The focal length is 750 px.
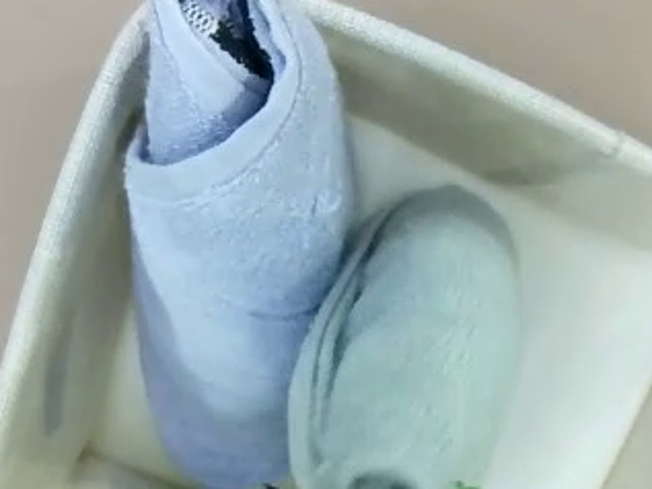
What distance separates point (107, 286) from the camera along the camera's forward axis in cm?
26.6

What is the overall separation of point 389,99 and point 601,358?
0.591 ft

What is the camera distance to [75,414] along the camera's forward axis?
28.0 cm

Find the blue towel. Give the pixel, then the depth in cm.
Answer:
(227, 243), 18.4 cm

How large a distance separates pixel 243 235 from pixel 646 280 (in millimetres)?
244

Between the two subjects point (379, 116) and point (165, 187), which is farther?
point (379, 116)

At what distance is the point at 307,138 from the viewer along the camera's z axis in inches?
6.49

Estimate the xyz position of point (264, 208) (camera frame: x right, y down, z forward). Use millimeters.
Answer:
(-14, -9, 175)

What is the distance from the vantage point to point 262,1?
14.3 centimetres

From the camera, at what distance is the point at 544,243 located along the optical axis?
343 millimetres

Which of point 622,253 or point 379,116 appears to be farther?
point 622,253

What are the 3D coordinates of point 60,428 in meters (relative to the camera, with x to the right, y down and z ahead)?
(-0.101, 0.067, 0.264)

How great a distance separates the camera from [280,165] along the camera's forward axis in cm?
16.3

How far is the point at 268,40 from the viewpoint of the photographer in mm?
145

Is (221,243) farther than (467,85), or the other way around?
(467,85)

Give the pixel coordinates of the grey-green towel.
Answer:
(397, 366)

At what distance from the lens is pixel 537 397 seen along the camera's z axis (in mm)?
352

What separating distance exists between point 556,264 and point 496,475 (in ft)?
0.36

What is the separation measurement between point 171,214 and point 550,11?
0.778ft
